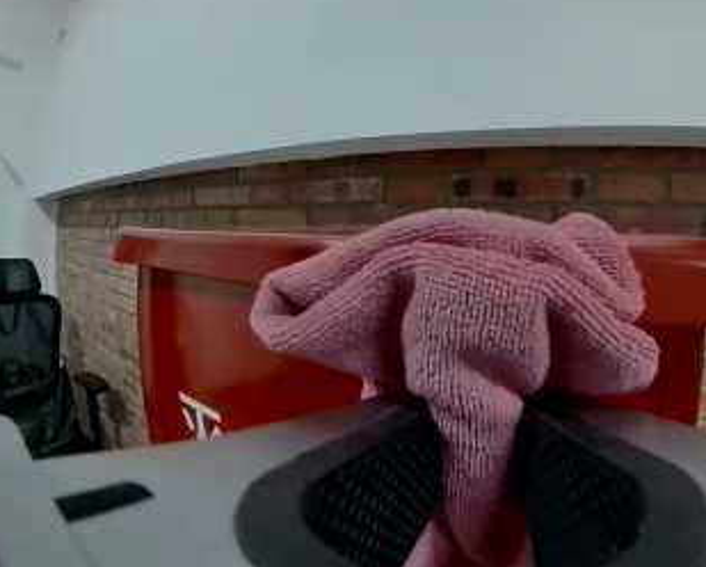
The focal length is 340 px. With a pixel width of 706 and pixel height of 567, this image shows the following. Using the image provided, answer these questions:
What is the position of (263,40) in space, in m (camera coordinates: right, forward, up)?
(-0.203, 0.596, 0.449)

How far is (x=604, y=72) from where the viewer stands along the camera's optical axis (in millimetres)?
291

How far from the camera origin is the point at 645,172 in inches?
14.57

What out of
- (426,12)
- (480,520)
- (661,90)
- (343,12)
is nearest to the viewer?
(480,520)

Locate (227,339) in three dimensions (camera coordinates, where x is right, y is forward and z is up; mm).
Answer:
(-66, 193, -30)

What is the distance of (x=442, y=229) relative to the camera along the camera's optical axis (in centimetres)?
8.3

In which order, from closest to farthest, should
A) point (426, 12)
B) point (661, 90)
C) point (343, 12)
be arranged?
point (661, 90) → point (426, 12) → point (343, 12)

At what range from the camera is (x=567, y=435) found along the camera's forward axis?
0.221 feet

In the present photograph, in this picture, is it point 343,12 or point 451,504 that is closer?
point 451,504

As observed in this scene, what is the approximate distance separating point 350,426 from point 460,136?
1.446ft

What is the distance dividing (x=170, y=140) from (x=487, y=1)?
73.8cm

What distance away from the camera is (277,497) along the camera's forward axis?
2.41 inches

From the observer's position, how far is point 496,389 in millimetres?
81

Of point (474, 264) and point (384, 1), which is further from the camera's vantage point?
point (384, 1)

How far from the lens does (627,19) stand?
26.0 centimetres

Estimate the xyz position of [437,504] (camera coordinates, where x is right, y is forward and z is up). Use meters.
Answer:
(0.022, 0.101, -0.070)

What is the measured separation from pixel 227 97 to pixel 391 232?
2.360 feet

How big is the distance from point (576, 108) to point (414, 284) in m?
0.400

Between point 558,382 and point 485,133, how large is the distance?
0.409 meters

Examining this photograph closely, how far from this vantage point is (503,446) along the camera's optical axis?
3.35 inches

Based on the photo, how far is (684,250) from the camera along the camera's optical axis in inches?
2.67

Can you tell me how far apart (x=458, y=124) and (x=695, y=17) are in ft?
1.205

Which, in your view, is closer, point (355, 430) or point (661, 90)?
point (355, 430)
